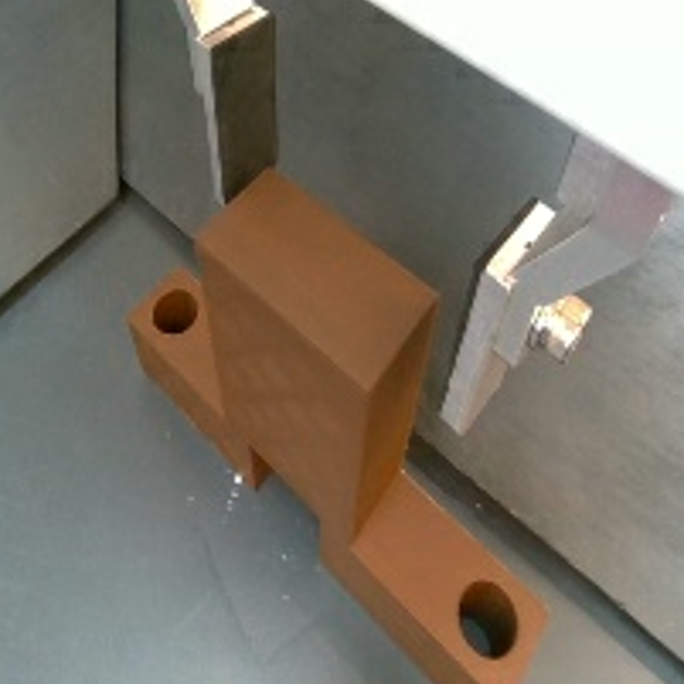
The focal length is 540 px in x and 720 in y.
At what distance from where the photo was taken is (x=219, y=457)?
22.6 cm

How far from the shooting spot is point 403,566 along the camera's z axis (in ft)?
0.579

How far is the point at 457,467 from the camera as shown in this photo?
0.722 ft

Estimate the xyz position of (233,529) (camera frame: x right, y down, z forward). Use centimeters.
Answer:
(-4.4, 5.7, 21.0)

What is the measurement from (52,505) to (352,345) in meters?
0.154

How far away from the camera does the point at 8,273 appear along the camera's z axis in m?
0.254

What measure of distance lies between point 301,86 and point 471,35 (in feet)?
0.611

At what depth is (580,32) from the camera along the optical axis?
6.7 cm

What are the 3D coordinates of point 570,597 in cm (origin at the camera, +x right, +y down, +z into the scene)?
(8.8, 7.4, 20.6)

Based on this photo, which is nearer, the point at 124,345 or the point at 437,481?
the point at 437,481

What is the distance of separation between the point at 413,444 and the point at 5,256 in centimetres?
20.8

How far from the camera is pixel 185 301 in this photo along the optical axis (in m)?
0.233

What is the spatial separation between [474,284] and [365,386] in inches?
1.15

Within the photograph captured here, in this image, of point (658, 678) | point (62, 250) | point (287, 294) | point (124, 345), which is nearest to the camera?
point (287, 294)

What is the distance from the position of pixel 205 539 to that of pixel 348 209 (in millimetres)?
123

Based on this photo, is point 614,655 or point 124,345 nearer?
point 614,655

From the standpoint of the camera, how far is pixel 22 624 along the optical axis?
0.187 metres

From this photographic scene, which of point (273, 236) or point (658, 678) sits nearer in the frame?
point (273, 236)

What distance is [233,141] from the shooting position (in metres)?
0.166

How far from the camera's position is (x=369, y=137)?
23.6 cm

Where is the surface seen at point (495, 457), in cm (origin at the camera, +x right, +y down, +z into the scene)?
(6.1, 3.5, 21.4)

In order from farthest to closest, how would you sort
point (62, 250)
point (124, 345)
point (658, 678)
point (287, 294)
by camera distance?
point (62, 250), point (124, 345), point (658, 678), point (287, 294)

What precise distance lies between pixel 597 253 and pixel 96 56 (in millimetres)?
276
